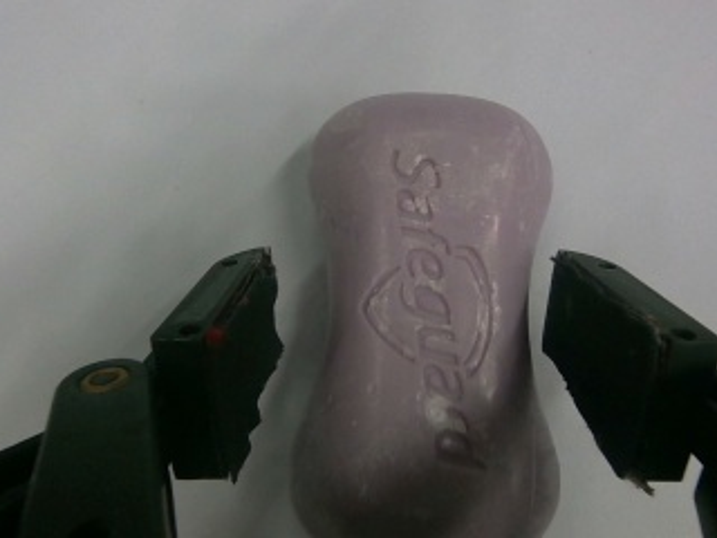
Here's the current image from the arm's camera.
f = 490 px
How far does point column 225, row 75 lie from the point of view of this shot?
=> 13.4 centimeters
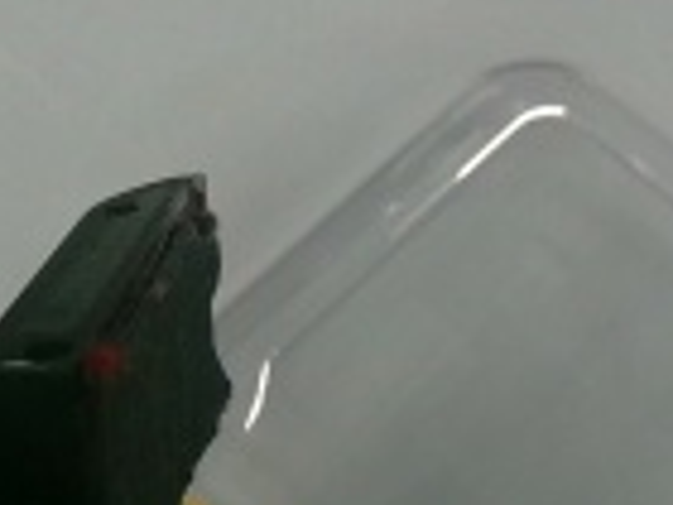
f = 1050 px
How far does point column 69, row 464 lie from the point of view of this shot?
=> 7.5 centimeters
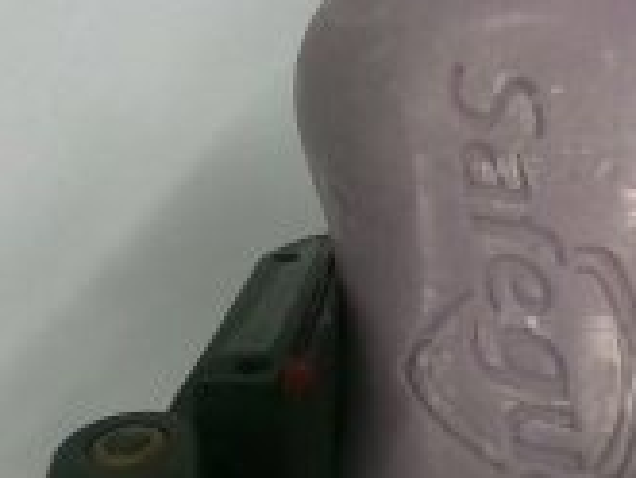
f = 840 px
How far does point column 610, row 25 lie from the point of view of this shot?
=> 7.4 centimeters
